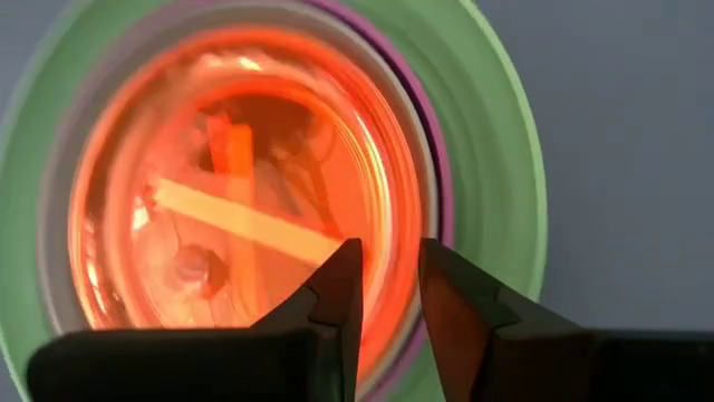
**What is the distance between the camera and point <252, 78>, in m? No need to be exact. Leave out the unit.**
0.17

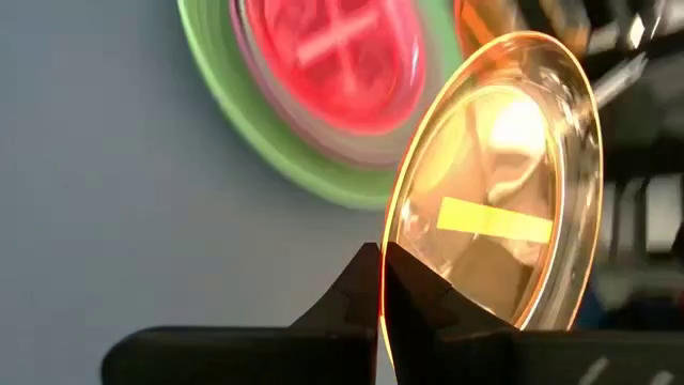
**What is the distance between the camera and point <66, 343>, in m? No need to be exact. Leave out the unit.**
0.15

